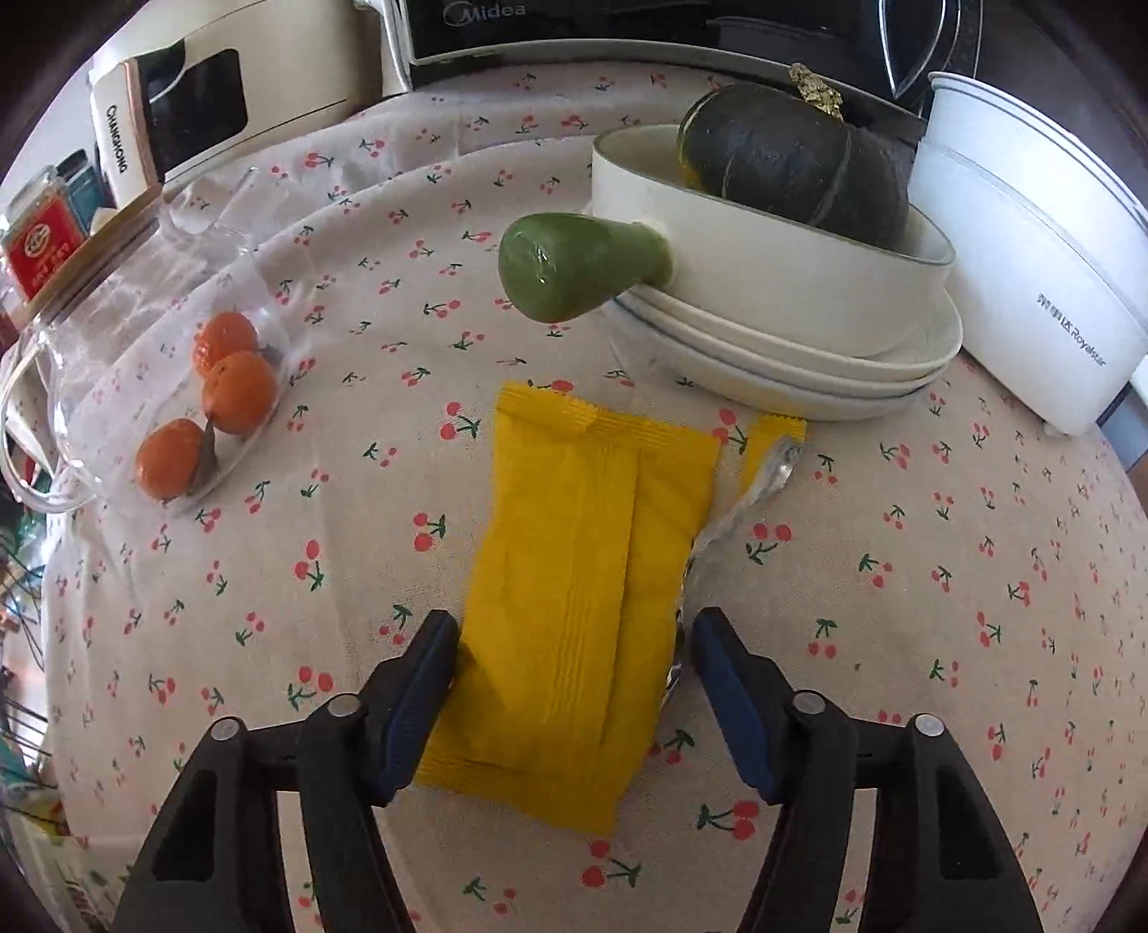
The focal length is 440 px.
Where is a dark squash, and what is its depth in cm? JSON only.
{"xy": [799, 161], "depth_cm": 9.8}
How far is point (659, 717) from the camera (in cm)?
10.6
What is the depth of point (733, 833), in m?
0.089
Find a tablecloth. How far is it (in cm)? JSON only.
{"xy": [933, 574], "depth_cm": 11.8}
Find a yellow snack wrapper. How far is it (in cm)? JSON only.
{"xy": [581, 574], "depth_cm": 11.3}
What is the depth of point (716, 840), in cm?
8.8
